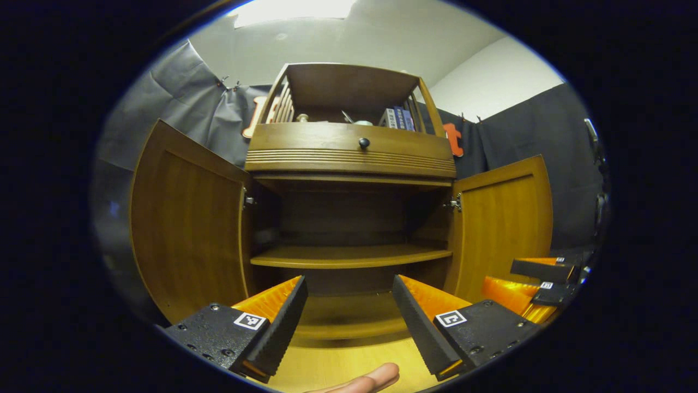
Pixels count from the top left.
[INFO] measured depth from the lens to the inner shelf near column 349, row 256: 17.7 inches
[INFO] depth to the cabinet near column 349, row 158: 14.9 inches
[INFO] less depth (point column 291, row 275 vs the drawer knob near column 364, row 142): the drawer knob near column 364, row 142
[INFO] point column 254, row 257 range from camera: 14.1 inches
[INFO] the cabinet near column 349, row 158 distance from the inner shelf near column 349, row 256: 11.4 inches
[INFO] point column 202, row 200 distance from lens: 8.1 inches
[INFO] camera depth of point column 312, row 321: 17.4 inches
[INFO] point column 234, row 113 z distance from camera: 27.7 inches
